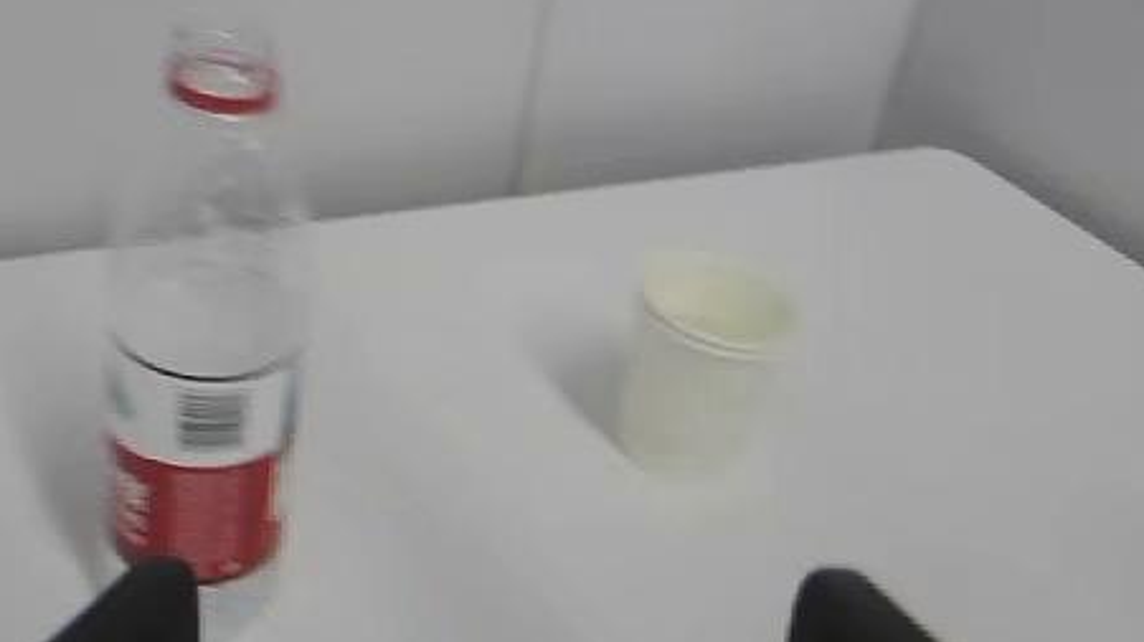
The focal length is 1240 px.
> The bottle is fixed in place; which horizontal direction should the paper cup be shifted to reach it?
left
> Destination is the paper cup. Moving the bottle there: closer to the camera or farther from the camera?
farther
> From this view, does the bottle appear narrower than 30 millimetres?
nope
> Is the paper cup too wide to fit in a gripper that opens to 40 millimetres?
yep
